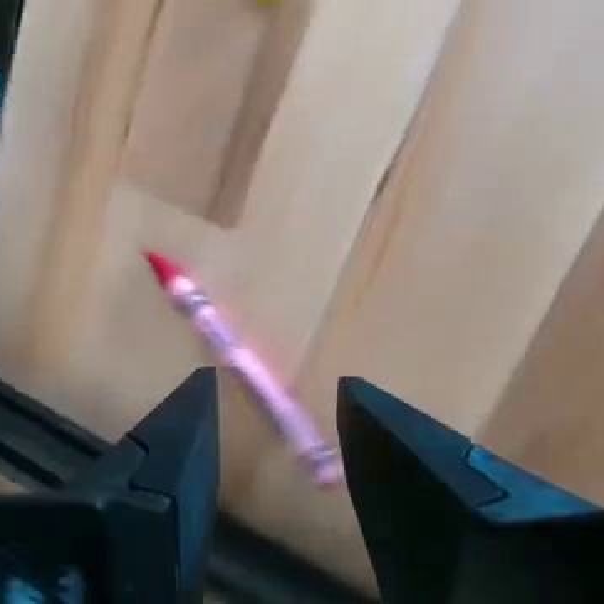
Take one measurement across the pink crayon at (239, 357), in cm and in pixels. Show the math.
Physical size ≈ 9.2 cm
Opposite edges: (158, 255), (337, 480)
Size in the image = √((337 − 158)² + (480 − 255)²) = 288 px
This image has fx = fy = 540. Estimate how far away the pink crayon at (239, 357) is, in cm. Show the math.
Depth = focal length × physical size / size in the image = 540 × 9.2 / 288 = 17.2 cm
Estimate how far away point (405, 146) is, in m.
0.14
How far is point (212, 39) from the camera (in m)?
0.16
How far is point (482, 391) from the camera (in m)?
0.15
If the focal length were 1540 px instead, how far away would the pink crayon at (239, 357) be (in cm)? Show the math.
Depth = focal length × physical size / size in the image = 1540 × 9.2 / 288 = 49.2 cm
